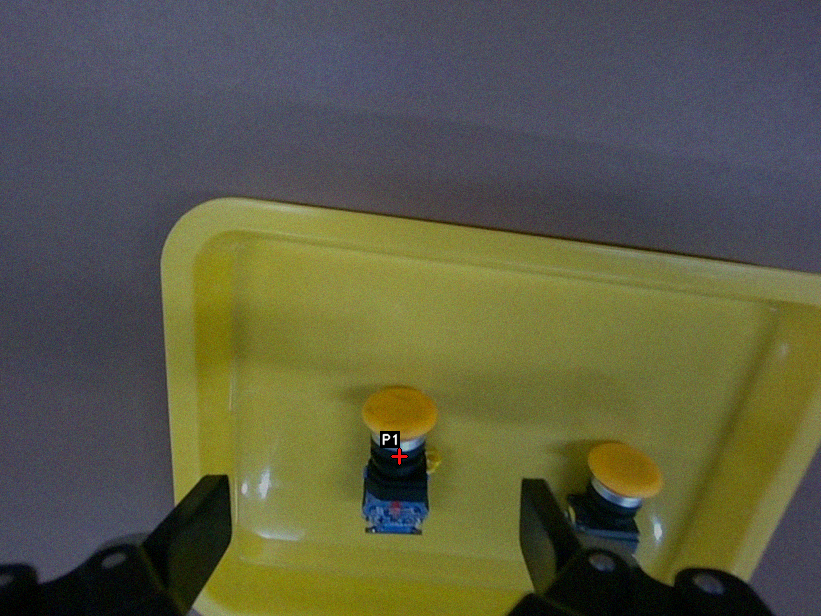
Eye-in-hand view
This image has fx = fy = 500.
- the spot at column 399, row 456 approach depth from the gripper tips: 8.9 cm
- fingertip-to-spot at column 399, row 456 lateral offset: right 0.4 cm
